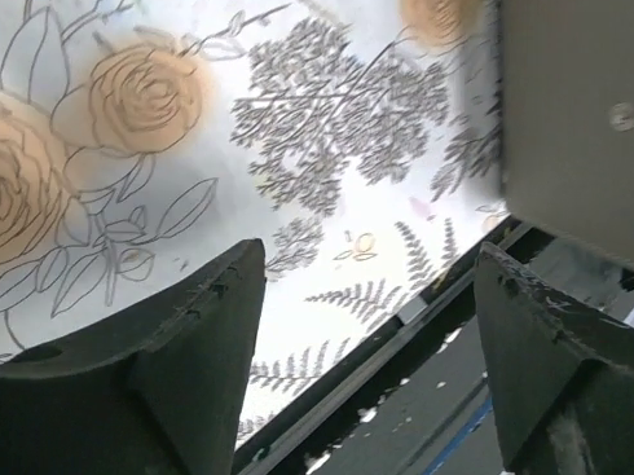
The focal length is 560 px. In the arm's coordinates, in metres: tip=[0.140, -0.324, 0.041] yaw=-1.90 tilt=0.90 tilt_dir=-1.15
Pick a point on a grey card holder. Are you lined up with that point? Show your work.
Grey card holder: at (612, 5)
Spot straight below the gripper: (297, 220)
Error right in the picture ≈ 0.080 m
Error up in the picture ≈ 0.064 m
Picture right, in the arm's axes = (cos(yaw), sin(yaw)) = (cos(-1.90), sin(-1.90)) = (-0.323, -0.946)
Picture up, in the arm's axes = (-sin(yaw), cos(yaw)) = (0.946, -0.323)
Move = error right * picture right + error up * picture up = 0.080 * (-0.323, -0.946) + 0.064 * (0.946, -0.323) = (0.035, -0.096) m
New position = tip + move = (0.140, -0.324) + (0.035, -0.096) = (0.175, -0.420) m
Length of the move = sqrt(0.035^2 + (-0.096)^2) = 0.102 m
Lined up (within 0.02 m)? 0.102 >= 0.02, so no
